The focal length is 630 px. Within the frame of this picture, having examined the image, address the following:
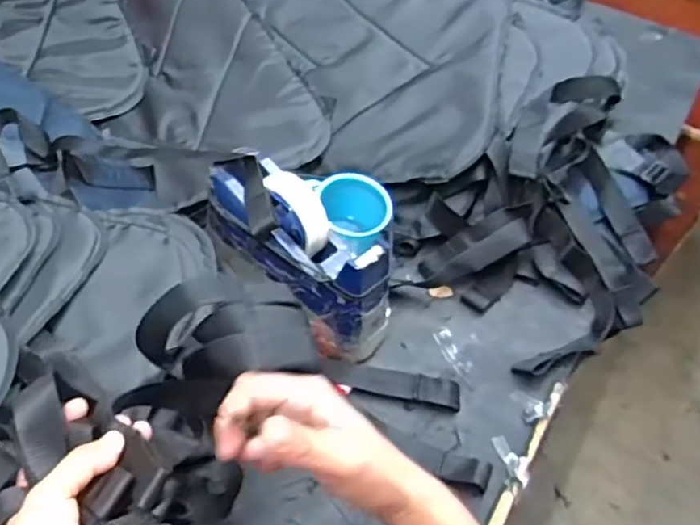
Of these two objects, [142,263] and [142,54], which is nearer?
[142,263]

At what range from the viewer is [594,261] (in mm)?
688

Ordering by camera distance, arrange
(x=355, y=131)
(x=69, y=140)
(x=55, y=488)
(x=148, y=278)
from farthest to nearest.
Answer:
(x=355, y=131), (x=69, y=140), (x=148, y=278), (x=55, y=488)

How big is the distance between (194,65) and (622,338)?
1.34 meters

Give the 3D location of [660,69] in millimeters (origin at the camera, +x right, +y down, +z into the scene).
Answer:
(480, -305, 1077)

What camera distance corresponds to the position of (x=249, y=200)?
0.56m

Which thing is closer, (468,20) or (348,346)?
(348,346)

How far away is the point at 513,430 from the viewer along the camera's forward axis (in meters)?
0.58

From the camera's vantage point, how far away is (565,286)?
2.256ft

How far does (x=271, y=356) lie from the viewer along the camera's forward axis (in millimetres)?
363

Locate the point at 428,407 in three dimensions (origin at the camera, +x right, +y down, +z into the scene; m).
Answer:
(0.066, 0.129, 0.576)

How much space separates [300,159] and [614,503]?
45.48 inches

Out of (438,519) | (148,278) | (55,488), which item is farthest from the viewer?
(148,278)

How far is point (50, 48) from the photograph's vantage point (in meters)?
0.74

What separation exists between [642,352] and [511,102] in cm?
116.7

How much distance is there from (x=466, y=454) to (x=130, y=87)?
56.3 cm

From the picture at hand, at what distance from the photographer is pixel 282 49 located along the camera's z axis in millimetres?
771

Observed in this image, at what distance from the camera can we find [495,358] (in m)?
0.63

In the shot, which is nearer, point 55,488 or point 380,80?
point 55,488

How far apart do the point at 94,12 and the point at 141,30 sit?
6.4 centimetres

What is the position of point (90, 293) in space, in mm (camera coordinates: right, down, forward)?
(-220, 26, 505)

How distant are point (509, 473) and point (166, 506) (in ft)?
1.03

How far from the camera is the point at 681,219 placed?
1.35 metres
